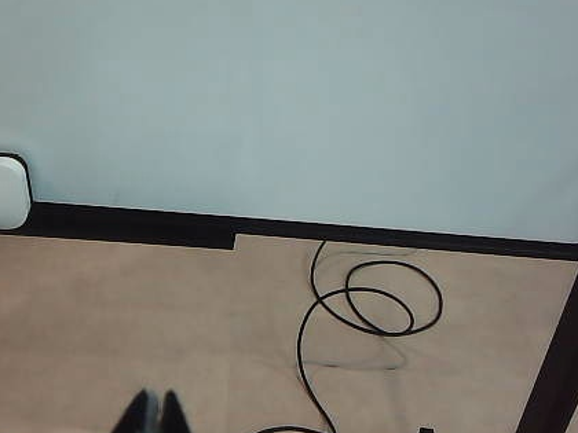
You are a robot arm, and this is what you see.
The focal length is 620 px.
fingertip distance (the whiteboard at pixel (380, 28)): 368 millimeters
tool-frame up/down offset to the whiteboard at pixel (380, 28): 64 millimeters down
